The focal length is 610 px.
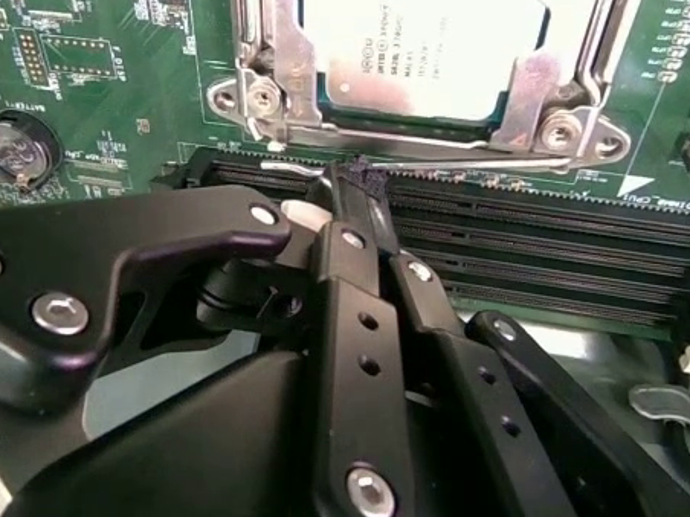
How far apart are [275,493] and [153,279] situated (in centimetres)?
4.1

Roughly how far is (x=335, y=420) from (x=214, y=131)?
109 mm

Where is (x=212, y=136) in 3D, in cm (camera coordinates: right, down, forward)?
(-3.6, -3.4, 16.3)

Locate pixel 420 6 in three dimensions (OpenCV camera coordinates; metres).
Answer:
(0.015, -0.051, 0.122)

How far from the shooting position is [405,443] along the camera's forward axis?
0.076m

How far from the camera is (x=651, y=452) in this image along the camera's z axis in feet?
0.542

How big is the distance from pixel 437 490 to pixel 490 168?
0.093m

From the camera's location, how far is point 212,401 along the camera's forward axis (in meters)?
0.076

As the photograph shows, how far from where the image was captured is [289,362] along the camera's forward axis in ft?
0.294

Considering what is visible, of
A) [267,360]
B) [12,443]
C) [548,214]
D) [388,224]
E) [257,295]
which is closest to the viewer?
[12,443]

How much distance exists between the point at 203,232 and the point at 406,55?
0.062m

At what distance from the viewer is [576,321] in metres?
0.183

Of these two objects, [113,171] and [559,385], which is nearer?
[559,385]

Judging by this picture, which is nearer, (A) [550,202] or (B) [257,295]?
(B) [257,295]

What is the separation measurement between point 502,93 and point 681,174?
49 mm

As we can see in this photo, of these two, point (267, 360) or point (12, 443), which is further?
point (267, 360)

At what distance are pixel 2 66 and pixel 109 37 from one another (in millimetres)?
37

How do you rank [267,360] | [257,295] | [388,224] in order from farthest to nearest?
1. [388,224]
2. [257,295]
3. [267,360]

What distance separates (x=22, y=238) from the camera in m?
0.078

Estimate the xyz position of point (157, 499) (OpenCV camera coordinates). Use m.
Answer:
(-0.019, 0.024, 0.060)

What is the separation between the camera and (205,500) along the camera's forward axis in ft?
0.205

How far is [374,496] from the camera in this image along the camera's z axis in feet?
0.217

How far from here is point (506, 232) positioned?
0.165 meters
